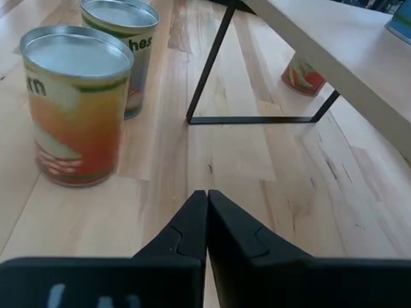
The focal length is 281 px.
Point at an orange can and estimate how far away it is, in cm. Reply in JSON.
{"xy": [75, 104], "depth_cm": 16.6}
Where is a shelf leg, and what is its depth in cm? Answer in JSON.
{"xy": [209, 63], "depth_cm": 26.0}
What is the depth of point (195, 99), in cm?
29.0
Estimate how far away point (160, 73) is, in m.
0.365
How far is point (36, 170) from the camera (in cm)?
21.7
